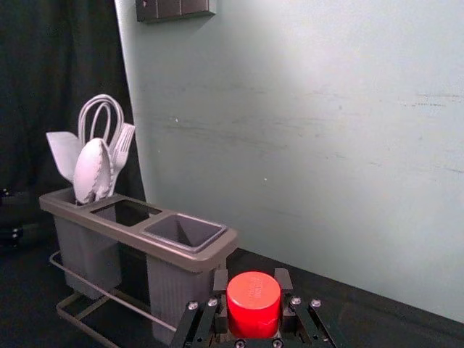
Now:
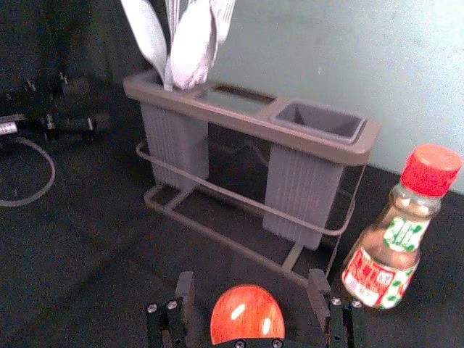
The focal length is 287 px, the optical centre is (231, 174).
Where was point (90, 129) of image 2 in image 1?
[14, 238]
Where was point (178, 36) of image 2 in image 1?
[79, 162]
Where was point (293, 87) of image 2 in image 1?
[246, 194]
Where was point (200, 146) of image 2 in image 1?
[108, 253]
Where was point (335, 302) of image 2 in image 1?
on the gripper
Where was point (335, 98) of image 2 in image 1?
[283, 204]
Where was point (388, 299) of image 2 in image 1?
out of view
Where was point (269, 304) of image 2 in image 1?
out of view
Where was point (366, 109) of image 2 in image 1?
[311, 214]
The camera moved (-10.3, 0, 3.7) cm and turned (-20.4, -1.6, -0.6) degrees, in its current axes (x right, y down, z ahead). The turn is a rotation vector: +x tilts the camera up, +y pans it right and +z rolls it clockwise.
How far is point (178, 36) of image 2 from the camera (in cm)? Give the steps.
In image 1: (79, 162)
Lens distortion: small
Corrected for the turn = (79, 162) rotated by (20.4, 1.6, 0.6) degrees = (78, 53)
Shift in x = 78 - 178 = -100 px
Pixels from centre = 78 - 231 = -153 px
Depth = (focal length · move right - pixels from centre · move ahead) / shift = (287 · (-10.3) - (-153) · 3.7) / (-100) = (-2956.1 - (-566.1)) / (-100) = -2390 / (-100) = 23.9 cm
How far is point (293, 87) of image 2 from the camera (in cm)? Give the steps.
In image 1: (246, 194)
Lens distortion: small
Corrected for the turn = (246, 194) rotated by (20.4, 1.6, 0.6) degrees = (255, 90)
Shift in x = 255 - 293 = -38 px
Pixels from centre = 255 - 231 = 24 px
Depth = (focal length · move right - pixels from centre · move ahead) / shift = (287 · (-10.3) - 24 · 3.7) / (-38) = (-2956.1 - 88.8) / (-38) = -3044.9 / (-38) = 80.1 cm
